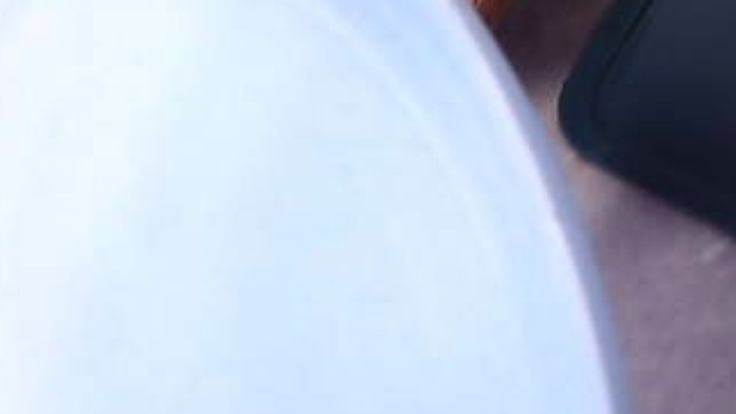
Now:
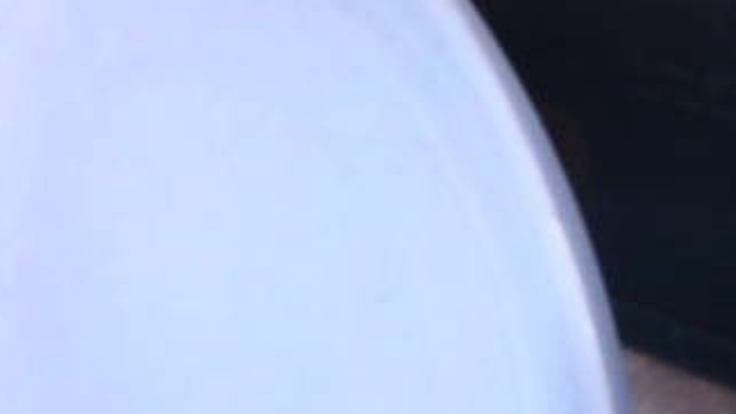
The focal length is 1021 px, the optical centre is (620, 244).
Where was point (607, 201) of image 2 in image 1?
out of view
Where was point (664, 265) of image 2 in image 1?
out of view
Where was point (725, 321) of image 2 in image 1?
out of view
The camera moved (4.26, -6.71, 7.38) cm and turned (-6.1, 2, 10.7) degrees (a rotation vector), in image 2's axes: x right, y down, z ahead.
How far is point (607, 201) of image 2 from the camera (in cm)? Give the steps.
In image 1: out of view, so can't triangulate
Depth ≈ 27.7 cm
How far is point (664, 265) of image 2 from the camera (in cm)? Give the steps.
In image 1: out of view, so can't triangulate
Depth ≈ 26.9 cm
